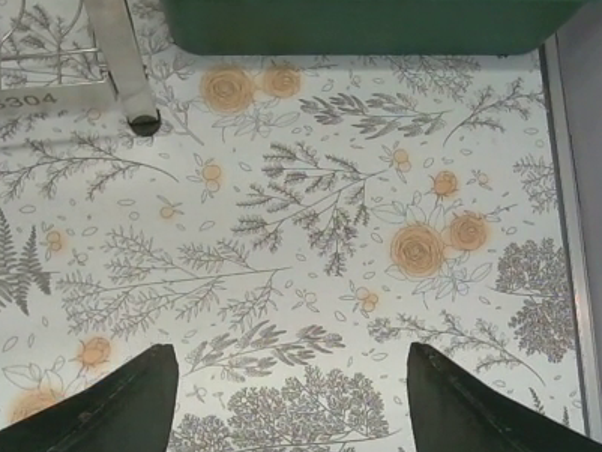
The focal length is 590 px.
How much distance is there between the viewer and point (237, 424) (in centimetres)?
38.1

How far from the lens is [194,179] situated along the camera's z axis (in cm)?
42.3

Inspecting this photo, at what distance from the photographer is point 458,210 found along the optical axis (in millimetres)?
436

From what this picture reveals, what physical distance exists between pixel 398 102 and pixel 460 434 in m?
0.380

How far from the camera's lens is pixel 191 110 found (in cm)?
43.6

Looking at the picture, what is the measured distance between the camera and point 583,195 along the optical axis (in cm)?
45.6

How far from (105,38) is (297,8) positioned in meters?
0.127

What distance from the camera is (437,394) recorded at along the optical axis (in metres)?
0.115

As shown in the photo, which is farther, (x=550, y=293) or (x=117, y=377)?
(x=550, y=293)

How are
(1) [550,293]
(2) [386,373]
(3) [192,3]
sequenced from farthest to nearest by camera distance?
(1) [550,293], (2) [386,373], (3) [192,3]

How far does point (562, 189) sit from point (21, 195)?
0.392 metres

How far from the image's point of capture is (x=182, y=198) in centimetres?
41.8

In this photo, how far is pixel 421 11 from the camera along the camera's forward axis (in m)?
0.403

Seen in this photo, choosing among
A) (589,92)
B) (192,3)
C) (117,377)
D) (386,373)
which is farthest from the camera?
(589,92)

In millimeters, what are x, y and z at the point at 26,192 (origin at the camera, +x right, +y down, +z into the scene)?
(-190, -22, 408)

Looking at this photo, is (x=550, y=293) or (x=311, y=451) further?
(x=550, y=293)

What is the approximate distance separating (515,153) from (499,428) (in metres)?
0.398

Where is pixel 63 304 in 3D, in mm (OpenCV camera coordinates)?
(-159, 52, 391)

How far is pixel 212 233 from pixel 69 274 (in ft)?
0.329

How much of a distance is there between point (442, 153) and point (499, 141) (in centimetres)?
4.7

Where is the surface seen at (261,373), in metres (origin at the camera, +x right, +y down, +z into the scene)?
(-0.026, 0.100, 0.392)

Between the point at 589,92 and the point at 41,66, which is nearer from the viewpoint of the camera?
the point at 41,66

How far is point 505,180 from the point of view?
0.446 meters
